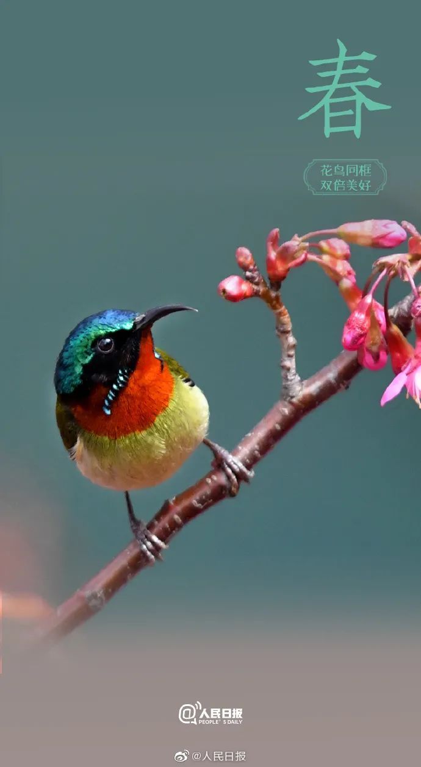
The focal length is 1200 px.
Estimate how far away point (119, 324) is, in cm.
22.5
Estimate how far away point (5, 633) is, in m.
0.255
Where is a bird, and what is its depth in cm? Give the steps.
Location: (132, 410)
Opposite edges: (93, 315), (165, 547)
Size in pixels = √((165 − 93)² + (547 − 315)²) = 243 px
True size ≈ 4.9 cm
Distance from the camera = focal length × true size ÷ size in pixels = 1200 × 4.9 ÷ 243 = 24.2 cm
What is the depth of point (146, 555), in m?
0.244
